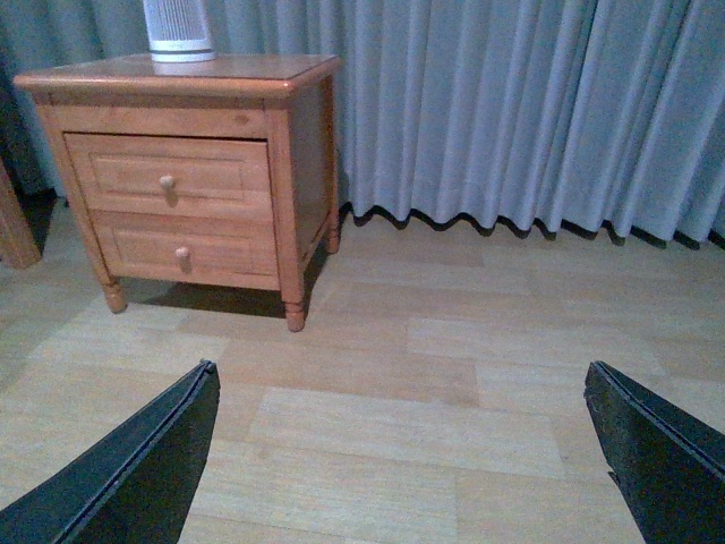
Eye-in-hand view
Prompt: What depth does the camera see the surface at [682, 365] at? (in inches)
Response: About 35.4 inches.

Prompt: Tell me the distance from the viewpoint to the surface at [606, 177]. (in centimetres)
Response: About 115.6 centimetres.

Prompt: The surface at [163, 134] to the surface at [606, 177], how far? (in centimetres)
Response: About 104.4 centimetres.

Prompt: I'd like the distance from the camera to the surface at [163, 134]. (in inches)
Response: About 28.7 inches.

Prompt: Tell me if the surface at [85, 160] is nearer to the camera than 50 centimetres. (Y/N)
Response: N.

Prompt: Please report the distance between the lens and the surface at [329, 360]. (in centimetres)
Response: About 89.0 centimetres.

